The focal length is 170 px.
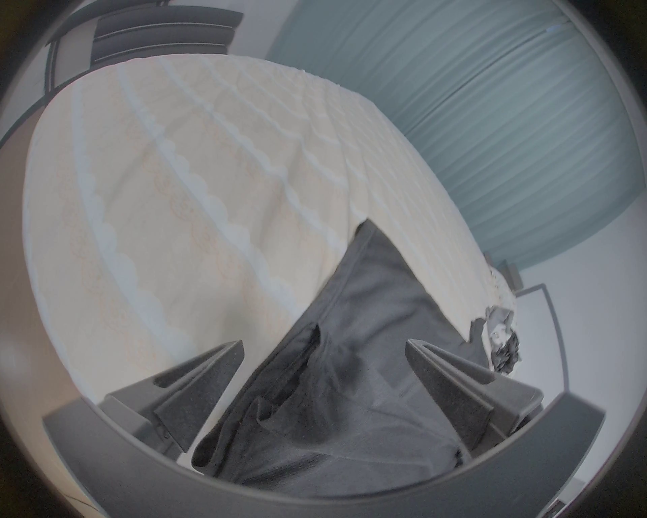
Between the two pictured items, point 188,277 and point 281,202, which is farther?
point 281,202

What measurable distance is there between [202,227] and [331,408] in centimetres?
16.1

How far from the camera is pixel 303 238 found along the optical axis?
0.160 m

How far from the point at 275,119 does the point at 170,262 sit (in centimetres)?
24.4

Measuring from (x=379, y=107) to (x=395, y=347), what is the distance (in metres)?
1.676

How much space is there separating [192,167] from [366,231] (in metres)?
0.190

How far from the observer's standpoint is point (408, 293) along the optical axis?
21.2 cm

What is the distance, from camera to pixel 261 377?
95 mm

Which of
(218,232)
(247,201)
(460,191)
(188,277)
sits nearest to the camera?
(188,277)

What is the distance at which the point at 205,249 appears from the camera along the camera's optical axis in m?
0.107

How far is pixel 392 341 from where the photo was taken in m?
0.166

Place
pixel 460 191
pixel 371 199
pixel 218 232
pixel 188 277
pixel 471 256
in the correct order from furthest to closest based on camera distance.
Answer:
pixel 460 191, pixel 471 256, pixel 371 199, pixel 218 232, pixel 188 277

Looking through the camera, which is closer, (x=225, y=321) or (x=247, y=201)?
(x=225, y=321)

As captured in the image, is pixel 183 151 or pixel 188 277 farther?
pixel 183 151

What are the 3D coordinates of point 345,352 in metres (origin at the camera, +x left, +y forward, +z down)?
(-0.019, 0.132, 0.076)

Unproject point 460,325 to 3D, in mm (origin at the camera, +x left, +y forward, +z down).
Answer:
(-307, 314, 149)

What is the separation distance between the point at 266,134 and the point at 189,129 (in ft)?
0.300

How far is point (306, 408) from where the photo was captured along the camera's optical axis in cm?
9.7

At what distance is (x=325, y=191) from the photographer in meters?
0.203

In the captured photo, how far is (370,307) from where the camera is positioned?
16.6 cm

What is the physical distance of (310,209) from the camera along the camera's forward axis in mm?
178

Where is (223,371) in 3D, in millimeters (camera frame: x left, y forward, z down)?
(47, 69, 54)

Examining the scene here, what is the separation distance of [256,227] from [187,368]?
0.108 meters
